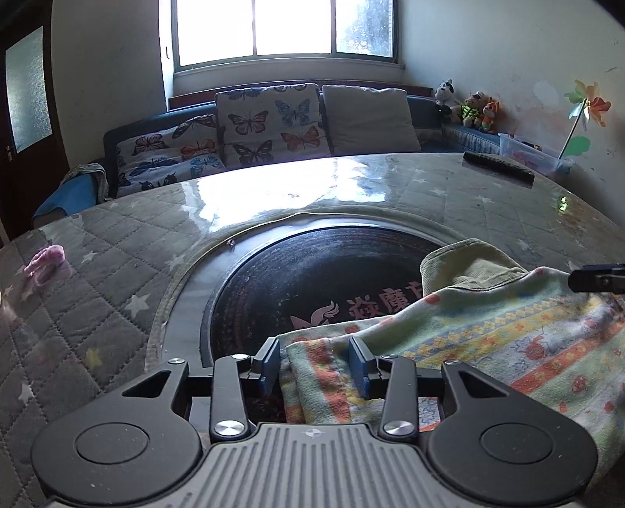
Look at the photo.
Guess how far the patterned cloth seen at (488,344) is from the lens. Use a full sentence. The range from the camera to the patterned cloth seen at (488,344) is 14.8 centimetres.
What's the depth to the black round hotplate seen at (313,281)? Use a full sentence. The black round hotplate seen at (313,281) appears at a camera distance of 22.5 centimetres.
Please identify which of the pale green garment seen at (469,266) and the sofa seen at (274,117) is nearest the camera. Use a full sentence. Between the pale green garment seen at (469,266) and the sofa seen at (274,117), the one that comes first in depth is the pale green garment.
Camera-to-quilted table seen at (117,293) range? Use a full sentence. From the look of it, the quilted table seen at (117,293) is 21.3 centimetres from the camera.
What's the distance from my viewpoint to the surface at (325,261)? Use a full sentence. From the lens, the surface at (325,261) is about 24.4 centimetres away.
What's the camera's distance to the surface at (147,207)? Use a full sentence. The surface at (147,207) appears at a camera distance of 35.3 centimetres.
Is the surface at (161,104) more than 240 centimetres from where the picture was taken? no
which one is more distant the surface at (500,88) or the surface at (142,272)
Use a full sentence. Comparing how far the surface at (500,88) and the surface at (142,272) are from the camera, the farther is the surface at (500,88).
